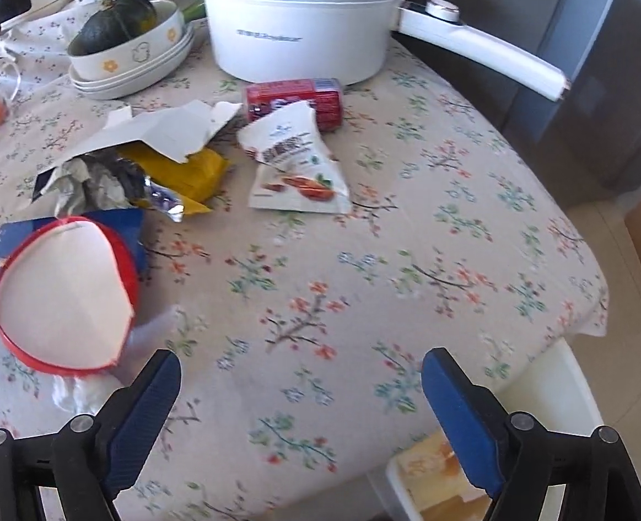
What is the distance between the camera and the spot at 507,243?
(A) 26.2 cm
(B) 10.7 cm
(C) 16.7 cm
A

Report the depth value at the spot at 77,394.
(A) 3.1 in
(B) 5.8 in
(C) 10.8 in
B

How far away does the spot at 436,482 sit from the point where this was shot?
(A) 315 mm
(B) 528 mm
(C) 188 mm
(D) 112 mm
A

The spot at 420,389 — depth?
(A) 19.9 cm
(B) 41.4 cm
A

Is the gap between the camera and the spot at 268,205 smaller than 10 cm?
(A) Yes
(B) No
B

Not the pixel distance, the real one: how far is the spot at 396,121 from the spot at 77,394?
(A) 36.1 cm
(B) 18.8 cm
A

